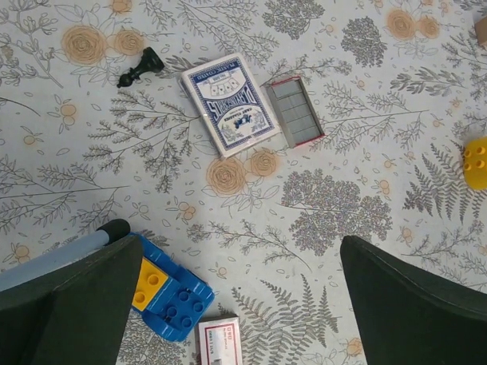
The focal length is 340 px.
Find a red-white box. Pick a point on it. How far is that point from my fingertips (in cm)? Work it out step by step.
Where the fingertips would meet: pixel (243, 238), depth ≈ 14.9 cm
Red-white box: pixel (219, 331), depth ≈ 30.7 cm
Forward = object depth - fingertip depth = 30.7 - 14.9 = 15.8 cm
Right of the fingertips ≈ -2.3 cm
Down from the fingertips ≈ 10.3 cm
Total distance = √(forward² + right² + down²) = √(15.8² + (-2.3)² + 10.3²) = 19.0 cm
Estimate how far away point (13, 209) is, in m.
0.292
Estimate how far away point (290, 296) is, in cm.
34.3
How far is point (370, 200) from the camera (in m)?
0.377
